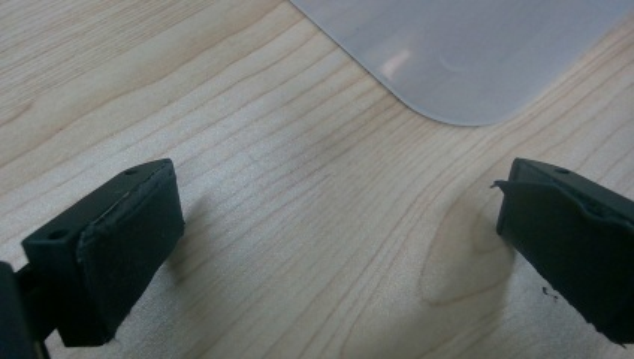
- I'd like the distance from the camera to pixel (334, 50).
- It's about 12.3 cm away.
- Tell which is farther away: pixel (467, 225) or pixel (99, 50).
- pixel (99, 50)
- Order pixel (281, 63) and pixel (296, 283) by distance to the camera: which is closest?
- Pixel (296, 283) is nearer.
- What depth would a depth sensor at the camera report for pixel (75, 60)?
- Around 11.9 cm.
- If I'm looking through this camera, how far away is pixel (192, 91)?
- About 11.5 cm.
